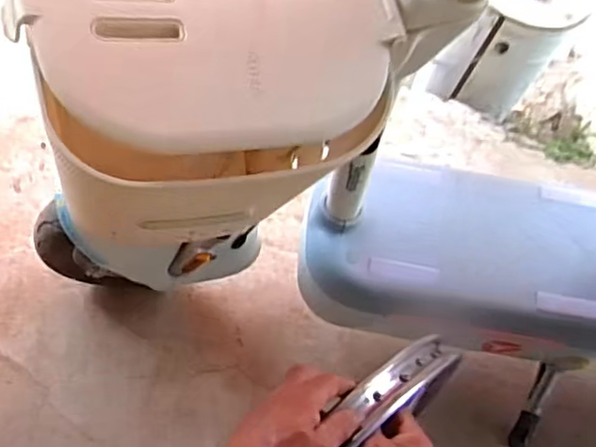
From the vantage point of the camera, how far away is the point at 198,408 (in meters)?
1.006

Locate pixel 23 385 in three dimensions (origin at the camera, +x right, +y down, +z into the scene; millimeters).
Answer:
(-465, 270, 954)

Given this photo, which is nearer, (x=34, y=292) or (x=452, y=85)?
(x=34, y=292)

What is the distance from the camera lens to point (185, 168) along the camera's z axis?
2.305 feet

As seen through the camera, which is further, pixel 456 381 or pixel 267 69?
pixel 456 381

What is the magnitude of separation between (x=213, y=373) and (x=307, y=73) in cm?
62.7

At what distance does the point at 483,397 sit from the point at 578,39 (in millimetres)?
1538

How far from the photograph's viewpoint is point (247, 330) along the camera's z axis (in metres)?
1.144

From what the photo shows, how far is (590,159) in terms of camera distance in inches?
64.62

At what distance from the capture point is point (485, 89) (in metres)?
1.687

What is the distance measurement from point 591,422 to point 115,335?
91.0 cm

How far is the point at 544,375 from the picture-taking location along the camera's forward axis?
3.746ft

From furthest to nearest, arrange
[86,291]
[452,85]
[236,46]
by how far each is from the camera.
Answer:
[452,85] → [86,291] → [236,46]

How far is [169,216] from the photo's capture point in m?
0.560

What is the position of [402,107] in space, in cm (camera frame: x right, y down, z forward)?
(23.7, -26.7, 169.3)

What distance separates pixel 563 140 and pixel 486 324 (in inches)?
34.94

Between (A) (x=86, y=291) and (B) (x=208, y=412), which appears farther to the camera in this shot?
(A) (x=86, y=291)

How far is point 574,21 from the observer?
162.0 centimetres

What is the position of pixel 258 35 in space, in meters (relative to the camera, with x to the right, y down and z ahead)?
(-0.038, -0.149, 0.549)

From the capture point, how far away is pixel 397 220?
1081 millimetres

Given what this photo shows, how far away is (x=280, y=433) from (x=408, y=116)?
4.113ft

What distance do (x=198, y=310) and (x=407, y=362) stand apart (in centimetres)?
59.6

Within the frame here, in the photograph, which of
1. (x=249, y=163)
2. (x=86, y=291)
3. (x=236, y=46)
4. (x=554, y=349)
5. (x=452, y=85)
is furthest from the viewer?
(x=452, y=85)
